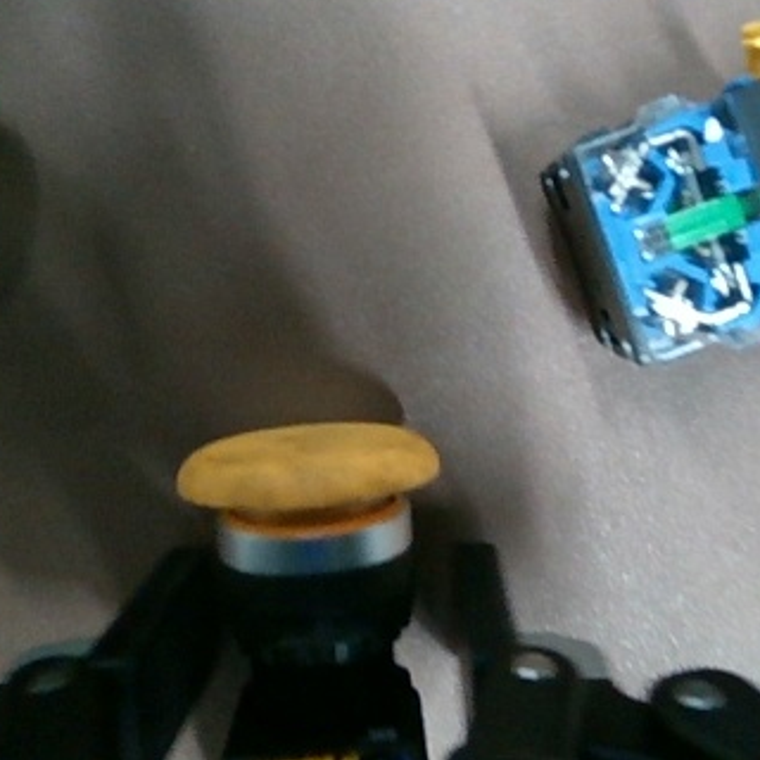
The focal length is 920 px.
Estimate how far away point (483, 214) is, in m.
0.16
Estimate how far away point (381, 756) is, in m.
0.12
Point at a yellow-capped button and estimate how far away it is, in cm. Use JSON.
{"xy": [307, 473], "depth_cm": 12.3}
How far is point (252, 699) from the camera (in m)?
0.13
